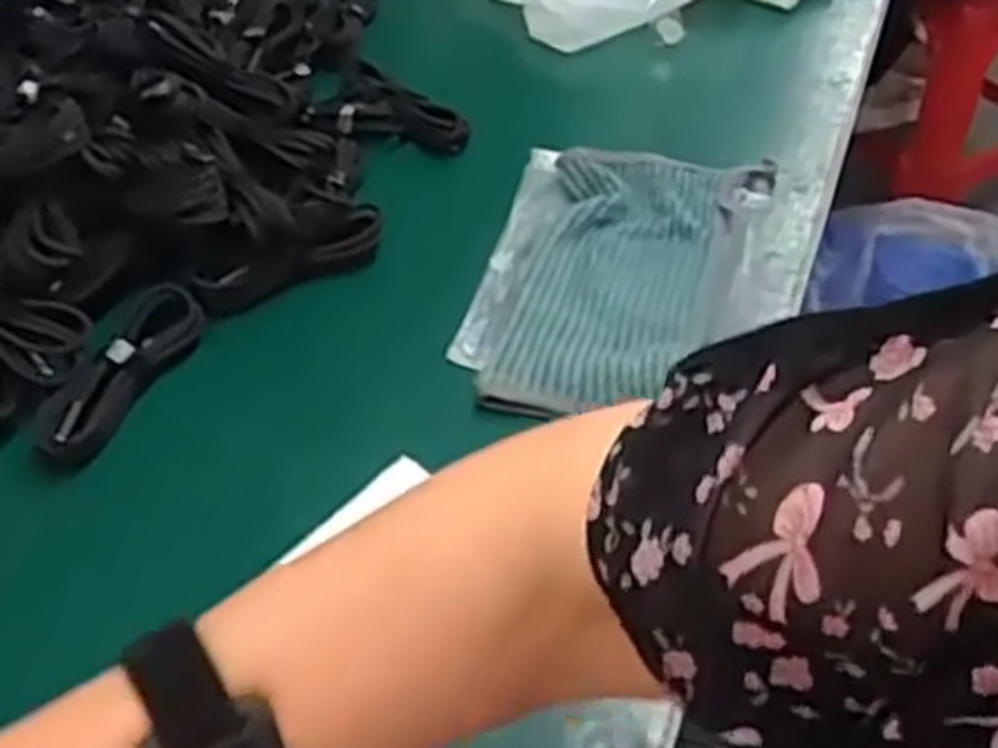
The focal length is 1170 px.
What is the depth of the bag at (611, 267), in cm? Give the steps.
Edge pixels: (463, 317), (759, 314)
Actual size ≈ 16.5 cm
Size in pixels = √((759 - 463)² + (317 - 314)²) = 296 px
Distance from the camera = focal length × actual size / size in pixels = 1170 × 16.5 / 296 = 65.2 cm
